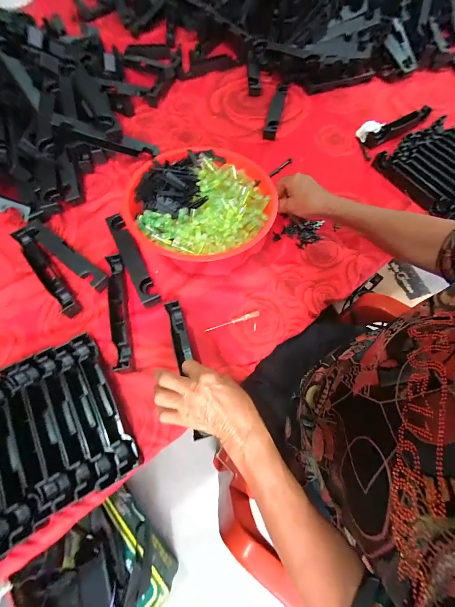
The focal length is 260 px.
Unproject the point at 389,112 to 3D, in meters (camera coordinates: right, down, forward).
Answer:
(0.424, -0.497, 0.686)

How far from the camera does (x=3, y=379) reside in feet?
1.185

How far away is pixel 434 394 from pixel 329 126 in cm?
68.5

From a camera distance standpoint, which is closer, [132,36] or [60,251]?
[60,251]

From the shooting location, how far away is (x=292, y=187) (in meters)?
0.469

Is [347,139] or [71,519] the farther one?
[347,139]

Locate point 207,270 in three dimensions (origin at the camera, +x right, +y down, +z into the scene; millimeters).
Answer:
(-34, -57, 453)

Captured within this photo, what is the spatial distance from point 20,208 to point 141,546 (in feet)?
2.583

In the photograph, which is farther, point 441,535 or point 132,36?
point 132,36

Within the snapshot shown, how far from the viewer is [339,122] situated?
2.144 ft

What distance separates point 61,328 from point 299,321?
380mm

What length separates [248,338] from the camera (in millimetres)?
413

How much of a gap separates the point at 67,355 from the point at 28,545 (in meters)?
0.216

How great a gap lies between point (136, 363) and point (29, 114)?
544mm

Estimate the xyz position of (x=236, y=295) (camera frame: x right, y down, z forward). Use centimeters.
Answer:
(1.5, -1.3, 43.7)

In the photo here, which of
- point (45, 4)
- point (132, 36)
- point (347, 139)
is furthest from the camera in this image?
point (45, 4)

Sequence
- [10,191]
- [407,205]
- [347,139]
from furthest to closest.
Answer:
1. [347,139]
2. [407,205]
3. [10,191]

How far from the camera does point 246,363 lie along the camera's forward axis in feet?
1.306

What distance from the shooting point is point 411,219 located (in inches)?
15.31

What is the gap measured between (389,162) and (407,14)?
0.535 metres

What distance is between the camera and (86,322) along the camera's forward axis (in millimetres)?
419

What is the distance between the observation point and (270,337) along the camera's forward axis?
1.362 ft

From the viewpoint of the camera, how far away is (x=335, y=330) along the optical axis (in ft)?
1.569
